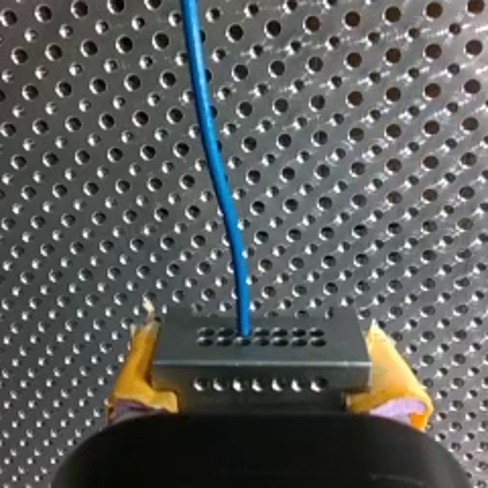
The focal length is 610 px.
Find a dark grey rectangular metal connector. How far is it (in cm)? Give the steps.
Position in the image: (287, 369)
Opposite edges: (153, 360), (369, 360)
Size in the image = 369 - 153 = 216 px
Real size ~ 4.2 cm
Distance from the camera = focal length * real size / size in the image = 610 * 4.2 / 216 = 11.9 cm
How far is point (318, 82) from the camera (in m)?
0.33
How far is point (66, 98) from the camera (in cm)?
34.6
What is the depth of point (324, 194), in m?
0.36
